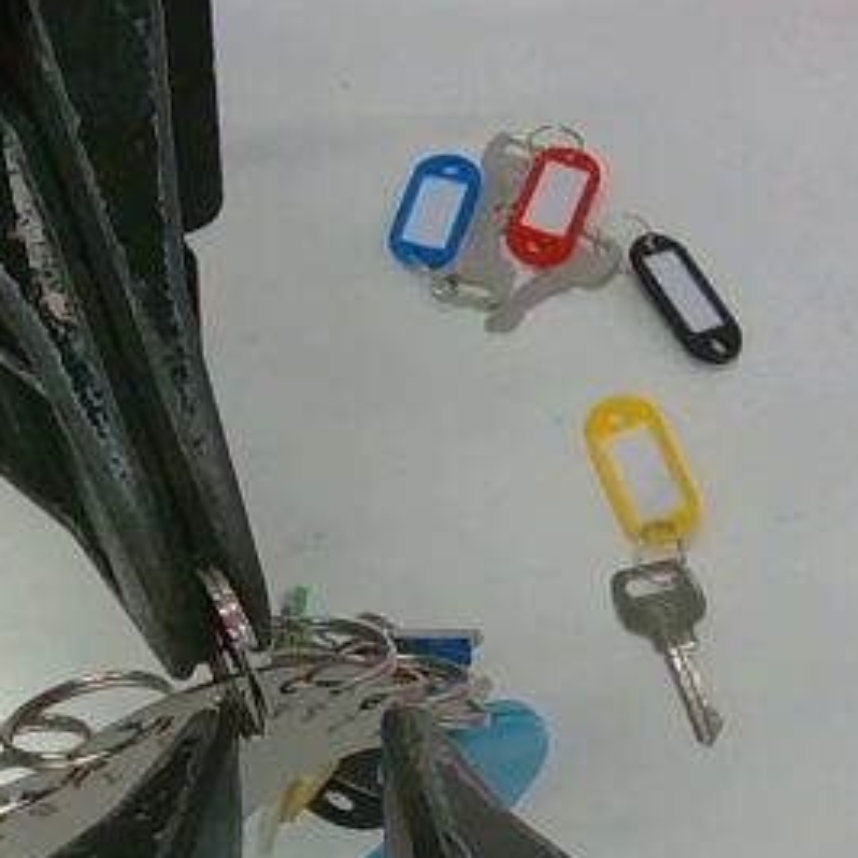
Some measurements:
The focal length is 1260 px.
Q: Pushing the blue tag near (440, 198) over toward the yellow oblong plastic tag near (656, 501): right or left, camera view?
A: right
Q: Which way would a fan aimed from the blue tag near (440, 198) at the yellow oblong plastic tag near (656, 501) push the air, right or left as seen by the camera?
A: right
